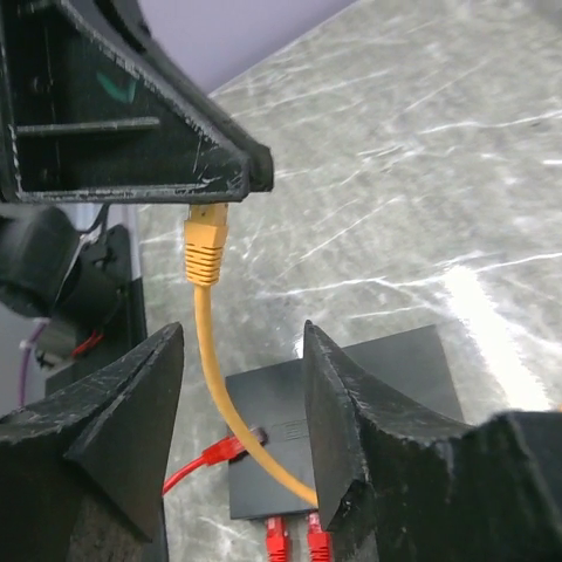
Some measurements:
Would a stick that only spans the distance from the camera to the yellow connector at <207, 219> be long enough to touch the red plug at <278, 537> from the camera?
Answer: no
Which is nearer to bumping into the bottom border of the picture: the red plug at <278, 537> or the yellow connector at <207, 219>?
Answer: the red plug
